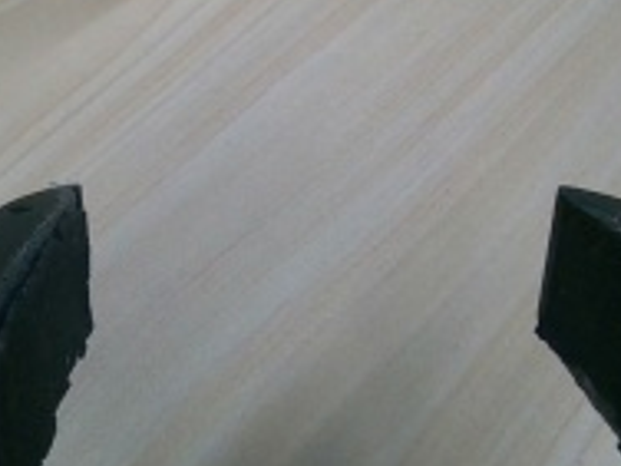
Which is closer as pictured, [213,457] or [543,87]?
[213,457]

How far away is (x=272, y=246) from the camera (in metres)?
0.169

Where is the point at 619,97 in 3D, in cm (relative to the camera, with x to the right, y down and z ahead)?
(8.2, -3.6, 19.6)

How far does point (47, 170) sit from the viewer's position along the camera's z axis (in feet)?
0.574

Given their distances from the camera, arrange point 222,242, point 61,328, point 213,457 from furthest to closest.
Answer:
point 222,242 > point 213,457 > point 61,328

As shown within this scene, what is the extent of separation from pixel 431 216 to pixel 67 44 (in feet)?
0.361

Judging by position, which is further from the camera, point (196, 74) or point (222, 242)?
point (196, 74)

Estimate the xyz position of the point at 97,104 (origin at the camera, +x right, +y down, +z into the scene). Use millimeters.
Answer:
(-57, -34, 185)

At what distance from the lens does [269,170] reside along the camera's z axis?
0.587 feet

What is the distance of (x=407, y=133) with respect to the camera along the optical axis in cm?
18.6

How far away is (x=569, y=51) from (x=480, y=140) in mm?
43

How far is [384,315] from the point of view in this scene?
0.163 m

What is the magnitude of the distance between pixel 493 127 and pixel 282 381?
8.7 cm

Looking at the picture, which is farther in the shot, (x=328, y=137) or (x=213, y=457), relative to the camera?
(x=328, y=137)

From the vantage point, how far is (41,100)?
18.5cm

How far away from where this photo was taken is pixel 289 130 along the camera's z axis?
7.28 inches

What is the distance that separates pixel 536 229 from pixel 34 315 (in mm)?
129

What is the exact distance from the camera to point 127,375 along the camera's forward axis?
0.501ft

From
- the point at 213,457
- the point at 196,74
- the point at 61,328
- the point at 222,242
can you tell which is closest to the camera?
the point at 61,328

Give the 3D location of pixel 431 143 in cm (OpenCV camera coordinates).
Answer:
(3.0, -2.3, 18.6)

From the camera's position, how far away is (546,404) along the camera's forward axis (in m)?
0.156

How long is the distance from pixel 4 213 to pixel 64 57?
0.377 feet

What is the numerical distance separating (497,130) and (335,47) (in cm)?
4.9
